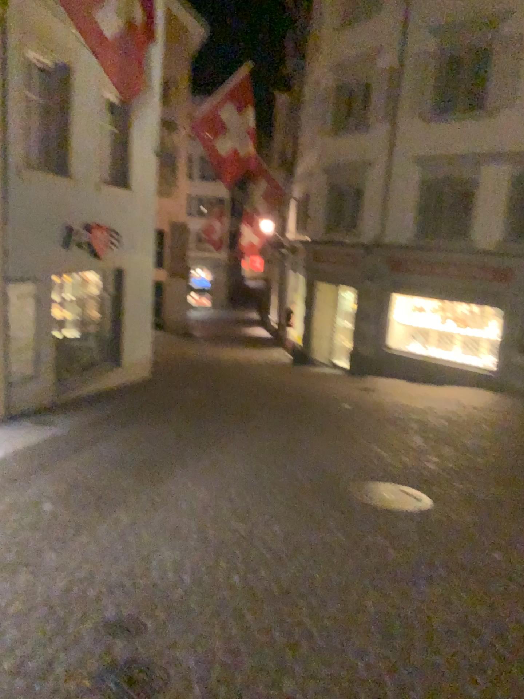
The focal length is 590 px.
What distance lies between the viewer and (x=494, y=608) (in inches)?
129

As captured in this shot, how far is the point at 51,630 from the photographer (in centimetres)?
278

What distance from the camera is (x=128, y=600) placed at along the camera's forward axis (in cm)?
312

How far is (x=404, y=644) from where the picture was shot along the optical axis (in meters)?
2.85

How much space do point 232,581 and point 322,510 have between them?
141 cm

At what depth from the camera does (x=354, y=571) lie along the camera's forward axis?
3670 mm

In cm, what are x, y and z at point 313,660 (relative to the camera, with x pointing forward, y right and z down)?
(266, 24, 145)

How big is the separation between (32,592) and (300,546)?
1721 mm

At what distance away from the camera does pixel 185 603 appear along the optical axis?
10.2 feet

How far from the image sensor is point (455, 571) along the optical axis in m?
3.77

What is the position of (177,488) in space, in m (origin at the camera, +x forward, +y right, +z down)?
(4.94, -0.71, 1.24)

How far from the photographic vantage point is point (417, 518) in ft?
15.2

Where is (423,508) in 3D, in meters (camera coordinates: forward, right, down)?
(4.86, 1.35, 1.38)

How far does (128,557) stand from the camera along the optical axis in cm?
366
